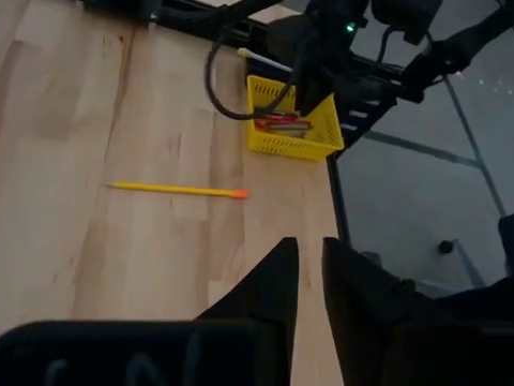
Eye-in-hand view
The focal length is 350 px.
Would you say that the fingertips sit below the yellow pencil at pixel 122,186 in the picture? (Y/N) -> Y
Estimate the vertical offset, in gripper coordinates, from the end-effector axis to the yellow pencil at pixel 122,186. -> down by 7.9 centimetres
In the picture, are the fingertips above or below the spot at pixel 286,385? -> above
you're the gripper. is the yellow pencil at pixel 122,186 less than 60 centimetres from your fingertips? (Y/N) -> Y
